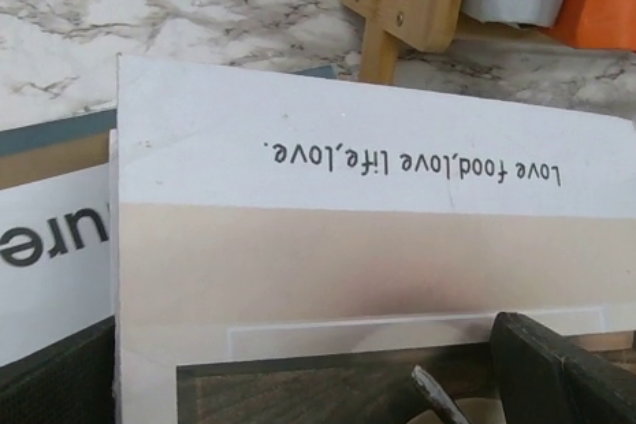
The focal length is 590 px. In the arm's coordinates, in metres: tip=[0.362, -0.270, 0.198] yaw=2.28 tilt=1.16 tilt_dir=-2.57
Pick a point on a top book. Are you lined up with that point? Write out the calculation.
Top book: pixel (372, 231)
Going straight down, the gripper lands at: (312, 326)
Error right in the picture ~ 0.011 m
Error up in the picture ~ 0.022 m
Picture right, in the arm's axes = (cos(yaw), sin(yaw)) = (cos(2.28), sin(2.28)) = (-0.651, 0.759)
Picture up, in the arm's axes = (-sin(yaw), cos(yaw)) = (-0.759, -0.651)
Move = error right * picture right + error up * picture up = 0.011 * (-0.651, 0.759) + 0.022 * (-0.759, -0.651) = (-0.024, -0.006) m
Goal = tip + move = (0.362, -0.270) + (-0.024, -0.006) = (0.338, -0.276) m
Length of the move = sqrt((-0.024)**2 + (-0.006)**2) = 0.025 m
Lined up (within 0.02 m)? 0.025 >= 0.02, so no
